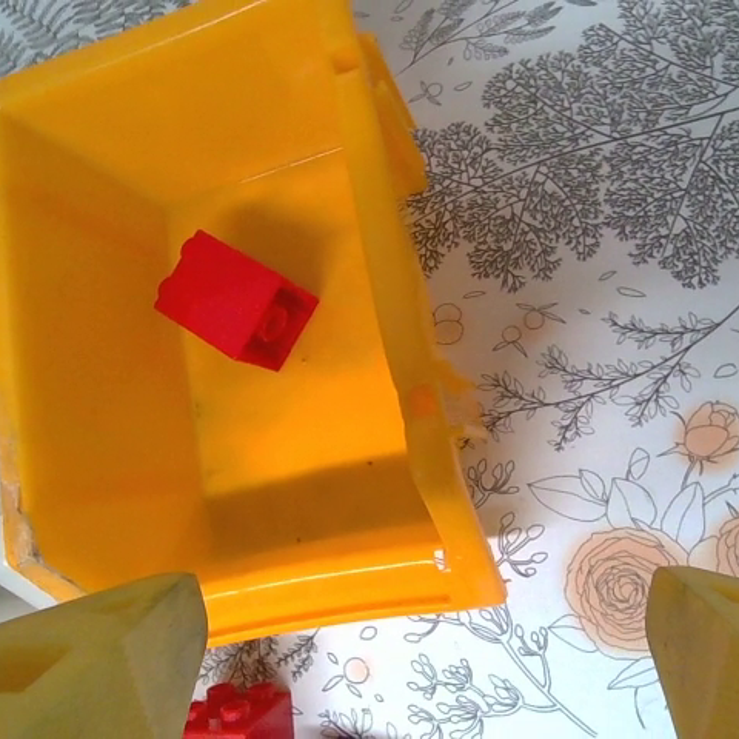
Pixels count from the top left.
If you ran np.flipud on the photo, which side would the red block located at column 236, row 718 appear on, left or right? left
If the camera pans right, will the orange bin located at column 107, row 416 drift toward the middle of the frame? no
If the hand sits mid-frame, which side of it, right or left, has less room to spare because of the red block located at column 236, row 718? left
